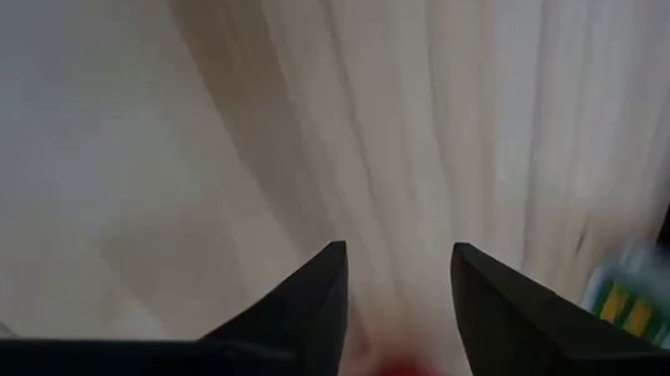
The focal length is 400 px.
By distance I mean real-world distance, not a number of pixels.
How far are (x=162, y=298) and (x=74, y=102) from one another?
0.097 metres

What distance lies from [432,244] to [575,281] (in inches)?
6.01

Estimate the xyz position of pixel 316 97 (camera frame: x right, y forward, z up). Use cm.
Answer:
(-0.7, 16.1, 3.6)

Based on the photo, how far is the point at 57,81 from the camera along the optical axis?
0.134m

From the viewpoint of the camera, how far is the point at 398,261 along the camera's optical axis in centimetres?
22.7

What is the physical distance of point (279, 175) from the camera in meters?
0.176

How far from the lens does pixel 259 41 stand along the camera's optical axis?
0.144m

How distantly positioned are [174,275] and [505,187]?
17.7 cm

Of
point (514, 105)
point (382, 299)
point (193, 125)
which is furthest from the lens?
point (382, 299)

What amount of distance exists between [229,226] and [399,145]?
3.35 inches

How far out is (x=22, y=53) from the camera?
0.418 feet

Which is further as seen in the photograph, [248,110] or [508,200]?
[508,200]

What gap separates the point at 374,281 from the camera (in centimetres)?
23.0

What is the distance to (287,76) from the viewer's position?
15.4cm

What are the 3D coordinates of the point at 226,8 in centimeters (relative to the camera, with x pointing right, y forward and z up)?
(-3.6, 13.6, 6.0)

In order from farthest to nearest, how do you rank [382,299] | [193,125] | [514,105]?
[382,299]
[514,105]
[193,125]

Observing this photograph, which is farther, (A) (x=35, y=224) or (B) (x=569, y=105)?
(B) (x=569, y=105)

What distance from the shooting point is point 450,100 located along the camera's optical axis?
0.180m

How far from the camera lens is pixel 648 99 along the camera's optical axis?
217mm

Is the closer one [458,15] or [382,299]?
[458,15]

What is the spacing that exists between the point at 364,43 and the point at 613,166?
0.614 feet

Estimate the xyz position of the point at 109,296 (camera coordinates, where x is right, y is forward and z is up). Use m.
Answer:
(-0.100, 0.183, -0.048)

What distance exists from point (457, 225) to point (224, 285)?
0.129 m
